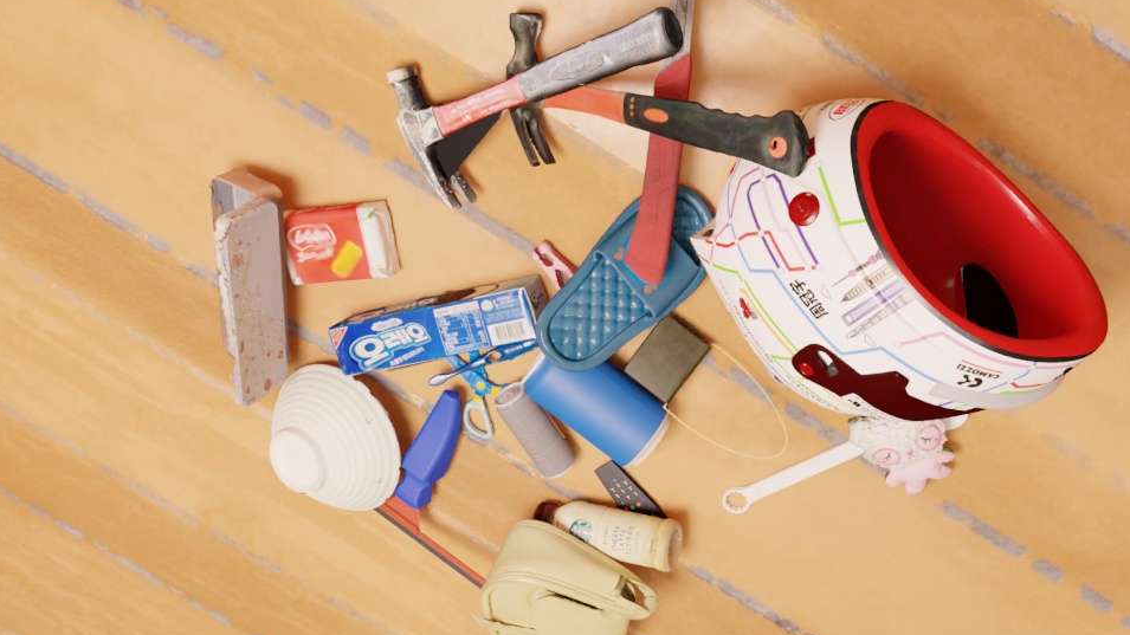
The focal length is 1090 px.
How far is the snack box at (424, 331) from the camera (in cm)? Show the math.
Opposite edges: (330, 340), (546, 300)
Real span parallel to the image plane ≈ 22.6 cm
Span in pixels = √((546 − 330)² + (340 − 300)²) = 220 px
Distance from the camera = focal length × real span / span in pixels = 1090 × 22.6 / 220 = 112.0 cm
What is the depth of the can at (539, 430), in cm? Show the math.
Opposite edges: (504, 386), (565, 473)
Real span parallel to the image plane ≈ 11.2 cm
Span in pixels = √((565 − 504)² + (473 − 386)²) = 106 px
Distance from the camera = focal length × real span / span in pixels = 1090 × 11.2 / 106 = 115.2 cm
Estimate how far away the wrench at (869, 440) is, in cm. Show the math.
Opposite edges: (722, 494), (950, 469)
Real span parallel to the image plane ≈ 23.6 cm
Span in pixels = √((950 − 722)² + (494 − 469)²) = 229 px
Distance from the camera = focal length × real span / span in pixels = 1090 × 23.6 / 229 = 112.3 cm
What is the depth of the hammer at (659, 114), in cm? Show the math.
Opposite edges: (525, 128), (810, 143)
Real span parallel to the image plane ≈ 24.0 cm
Span in pixels = √((810 − 525)² + (143 − 128)²) = 285 px
Distance from the camera = focal length × real span / span in pixels = 1090 × 24.0 / 285 = 91.8 cm
